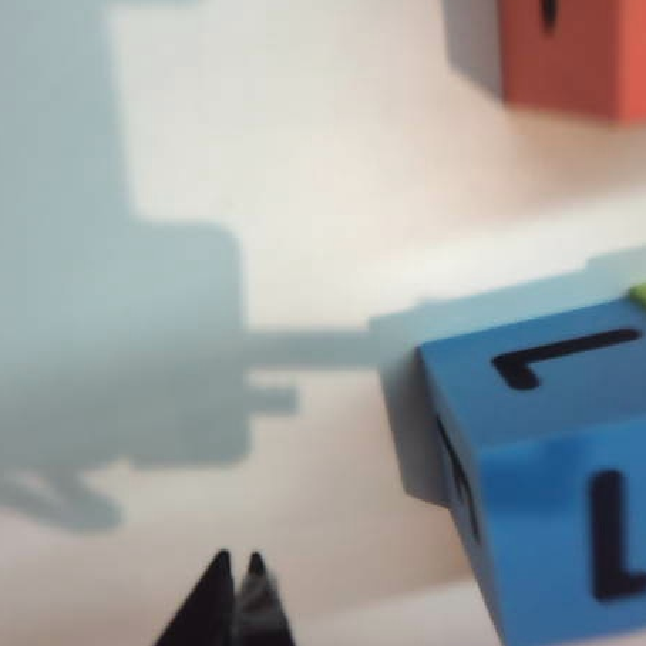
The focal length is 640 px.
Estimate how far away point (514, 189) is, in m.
0.144
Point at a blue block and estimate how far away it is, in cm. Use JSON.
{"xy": [591, 424], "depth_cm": 11.2}
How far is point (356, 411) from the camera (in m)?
0.166
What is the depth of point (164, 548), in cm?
18.1
